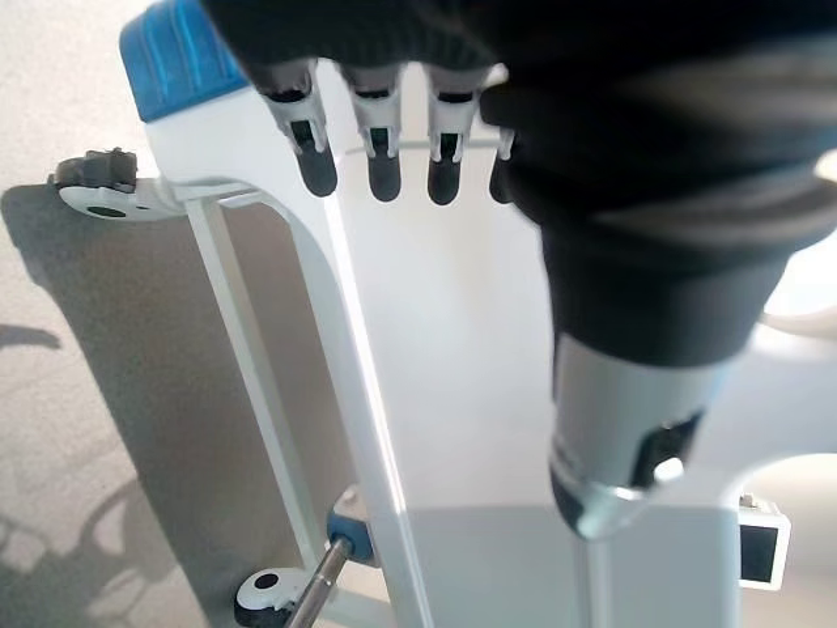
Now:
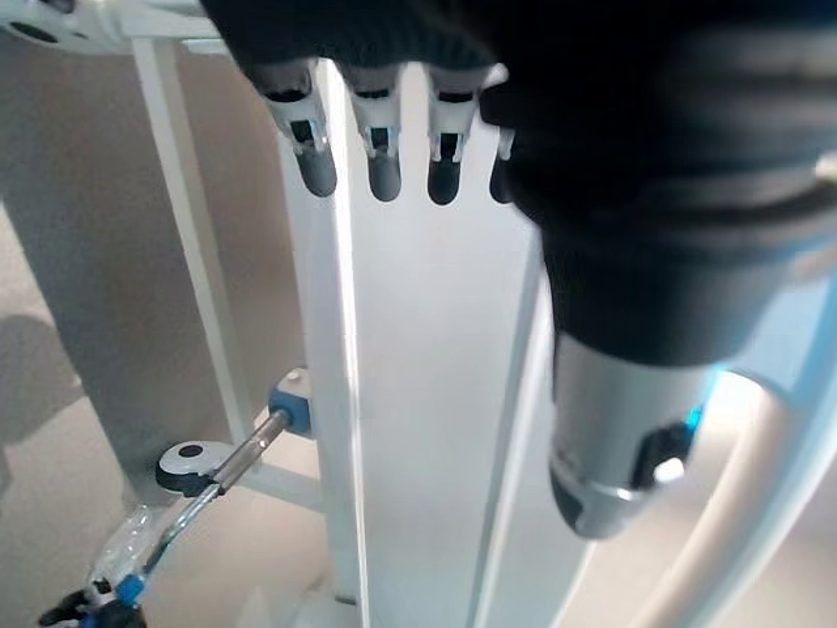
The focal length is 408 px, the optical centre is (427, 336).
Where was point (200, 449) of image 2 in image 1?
[275, 578]
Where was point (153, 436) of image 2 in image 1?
[229, 568]
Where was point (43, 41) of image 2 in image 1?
[114, 217]
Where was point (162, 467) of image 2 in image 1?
[240, 603]
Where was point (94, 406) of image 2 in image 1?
[172, 543]
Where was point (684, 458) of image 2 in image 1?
on the gripper
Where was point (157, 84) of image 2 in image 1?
[209, 234]
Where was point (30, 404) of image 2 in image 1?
[112, 550]
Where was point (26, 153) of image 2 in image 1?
[105, 313]
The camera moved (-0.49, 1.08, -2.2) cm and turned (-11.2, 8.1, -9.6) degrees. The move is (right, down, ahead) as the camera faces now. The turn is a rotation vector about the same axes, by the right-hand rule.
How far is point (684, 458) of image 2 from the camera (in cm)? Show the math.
Match in image 1: it moves with the camera, so can't triangulate
Depth by eye ≈ 7.7 cm
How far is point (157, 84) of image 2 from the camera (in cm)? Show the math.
Match in image 1: (209, 234)
Lens distortion: small
Corrected for the turn = (209, 234) rotated by (11.2, -8.1, 9.6) degrees = (137, 81)
Parallax in x = 137 - 157 = -20 px
Pixels from centre = 137 - 427 = -290 px
Depth = (focal length × move right - pixels from centre × move ahead) / parallax = (408 × (-0.49) - (-290) × (-2.2)) / (-20) = (-199.92 - 638) / (-20) = -837.92 / (-20) = 41.9 cm
